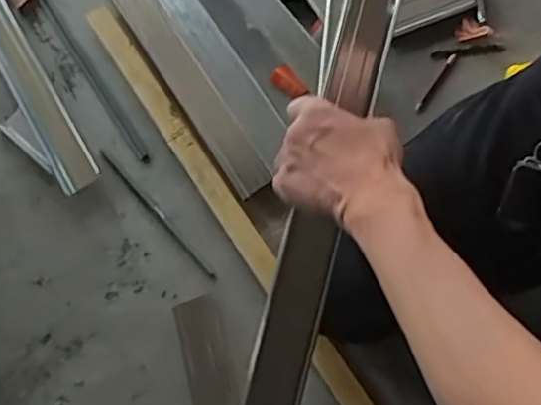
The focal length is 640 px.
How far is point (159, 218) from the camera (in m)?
0.804
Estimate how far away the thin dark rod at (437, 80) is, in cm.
85.0
